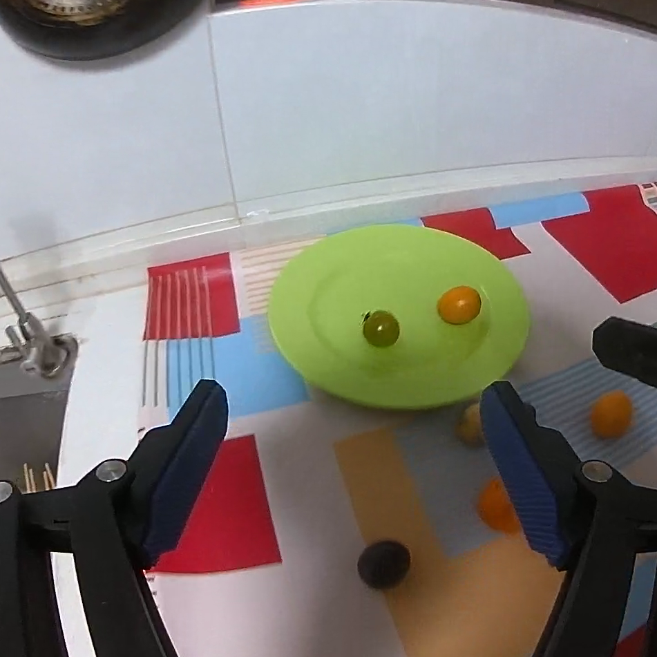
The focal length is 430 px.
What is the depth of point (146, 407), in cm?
26.9
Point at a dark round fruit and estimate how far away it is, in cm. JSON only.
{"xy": [387, 560], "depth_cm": 18.4}
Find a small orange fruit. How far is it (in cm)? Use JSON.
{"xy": [460, 304], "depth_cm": 33.0}
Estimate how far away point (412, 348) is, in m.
0.326
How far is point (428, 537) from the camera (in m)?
0.213
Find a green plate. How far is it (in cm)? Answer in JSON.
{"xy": [398, 270], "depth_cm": 39.8}
